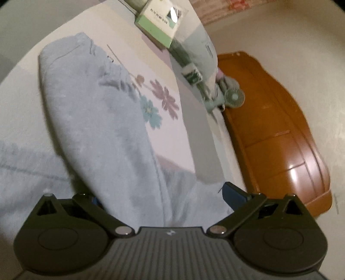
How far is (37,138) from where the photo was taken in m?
0.09

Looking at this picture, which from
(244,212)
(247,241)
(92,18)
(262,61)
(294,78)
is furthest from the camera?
(262,61)

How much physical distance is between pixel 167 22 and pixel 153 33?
0.10 metres

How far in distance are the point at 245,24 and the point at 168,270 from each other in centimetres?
279.5

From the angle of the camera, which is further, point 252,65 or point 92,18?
point 252,65

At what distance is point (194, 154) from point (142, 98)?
17.9cm

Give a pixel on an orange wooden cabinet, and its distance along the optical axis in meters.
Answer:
[275,134], 0.960 meters

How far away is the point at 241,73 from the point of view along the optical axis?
1.34 meters

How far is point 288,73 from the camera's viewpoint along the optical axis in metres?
1.19

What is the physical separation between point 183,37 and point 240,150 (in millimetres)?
785

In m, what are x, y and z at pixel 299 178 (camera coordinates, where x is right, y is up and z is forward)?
(0.828, -0.217, 0.768)

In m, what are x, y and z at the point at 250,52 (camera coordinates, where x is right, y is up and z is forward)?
(0.961, 1.113, 1.523)

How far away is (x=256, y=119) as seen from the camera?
1.07m

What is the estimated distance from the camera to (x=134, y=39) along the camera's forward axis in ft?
1.15

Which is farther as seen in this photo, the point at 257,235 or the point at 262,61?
the point at 262,61

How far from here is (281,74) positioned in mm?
1218

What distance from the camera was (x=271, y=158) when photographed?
0.90m

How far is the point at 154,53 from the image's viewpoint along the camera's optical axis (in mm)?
444
